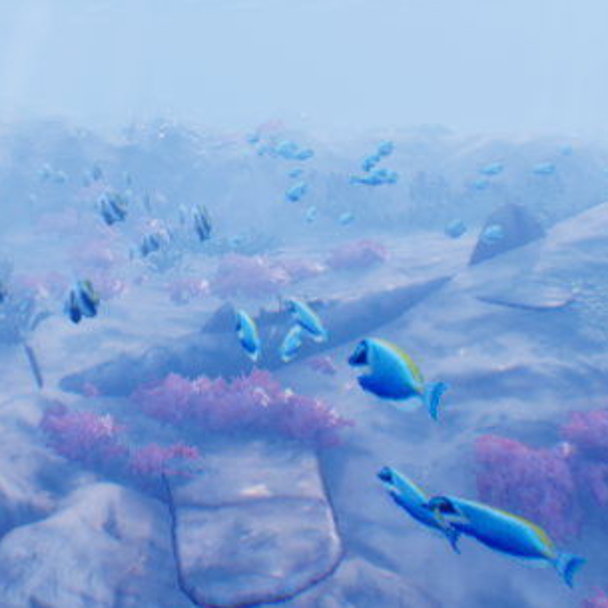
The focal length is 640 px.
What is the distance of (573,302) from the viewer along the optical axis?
12.6 meters

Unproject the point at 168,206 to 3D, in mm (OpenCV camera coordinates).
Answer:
(-5392, -3864, 24614)

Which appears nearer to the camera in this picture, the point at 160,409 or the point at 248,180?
the point at 160,409

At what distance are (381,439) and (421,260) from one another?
6153mm

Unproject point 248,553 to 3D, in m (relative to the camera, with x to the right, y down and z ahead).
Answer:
(-0.70, 2.61, 7.65)

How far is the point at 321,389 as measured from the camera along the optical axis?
12118 millimetres

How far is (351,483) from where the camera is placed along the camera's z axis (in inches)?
406

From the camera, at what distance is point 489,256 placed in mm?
14633

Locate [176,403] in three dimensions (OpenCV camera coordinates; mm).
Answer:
(-2218, 1620, 11114)

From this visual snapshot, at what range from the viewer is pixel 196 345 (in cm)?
1279

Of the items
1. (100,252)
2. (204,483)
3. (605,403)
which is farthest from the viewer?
(100,252)

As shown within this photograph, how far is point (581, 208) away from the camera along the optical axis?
20.5 meters

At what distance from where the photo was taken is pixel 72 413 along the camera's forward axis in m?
10.6

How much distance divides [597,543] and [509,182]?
48.3 feet

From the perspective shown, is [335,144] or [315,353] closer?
[315,353]

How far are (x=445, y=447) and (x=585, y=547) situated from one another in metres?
2.07

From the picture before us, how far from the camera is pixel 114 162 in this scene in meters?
23.3

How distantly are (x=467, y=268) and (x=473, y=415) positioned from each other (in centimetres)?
438

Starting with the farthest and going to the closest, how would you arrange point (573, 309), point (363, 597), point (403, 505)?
1. point (573, 309)
2. point (363, 597)
3. point (403, 505)

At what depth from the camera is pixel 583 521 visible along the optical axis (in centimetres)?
924

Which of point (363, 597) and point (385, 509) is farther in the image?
point (385, 509)

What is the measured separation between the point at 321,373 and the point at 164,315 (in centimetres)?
522

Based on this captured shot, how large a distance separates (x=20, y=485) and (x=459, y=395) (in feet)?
22.4
